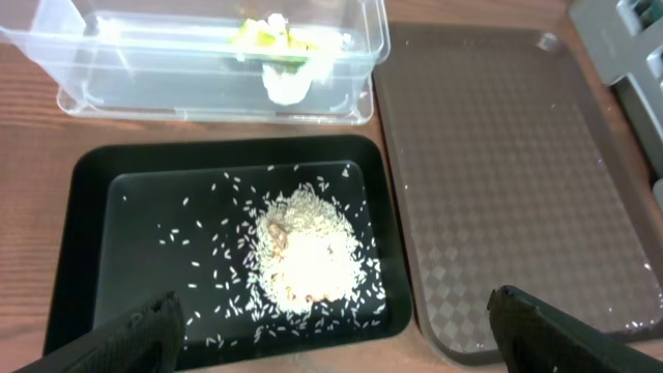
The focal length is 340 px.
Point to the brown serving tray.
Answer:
(497, 155)

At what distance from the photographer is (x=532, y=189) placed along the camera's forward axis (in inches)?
15.15

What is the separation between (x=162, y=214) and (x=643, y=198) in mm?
546

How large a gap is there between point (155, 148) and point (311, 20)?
0.256m

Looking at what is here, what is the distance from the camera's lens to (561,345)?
0.210 ft

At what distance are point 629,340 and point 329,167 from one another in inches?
13.63

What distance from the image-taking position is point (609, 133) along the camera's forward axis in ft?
1.431

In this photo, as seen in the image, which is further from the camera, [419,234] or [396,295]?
[419,234]

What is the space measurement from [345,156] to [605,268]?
1.003 ft

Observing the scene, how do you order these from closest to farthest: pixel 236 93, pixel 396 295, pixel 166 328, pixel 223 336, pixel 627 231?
pixel 166 328 → pixel 223 336 → pixel 396 295 → pixel 236 93 → pixel 627 231

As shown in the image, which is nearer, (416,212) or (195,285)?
(195,285)

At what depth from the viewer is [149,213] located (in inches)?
12.19

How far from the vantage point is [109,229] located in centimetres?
29.9

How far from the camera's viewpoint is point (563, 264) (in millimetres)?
353

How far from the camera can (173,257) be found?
0.299 meters

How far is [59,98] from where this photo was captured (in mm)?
335

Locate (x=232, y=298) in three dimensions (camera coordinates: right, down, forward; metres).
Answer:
(-0.089, 0.097, 0.293)

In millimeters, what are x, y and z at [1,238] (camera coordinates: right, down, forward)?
(-287, 44, 288)
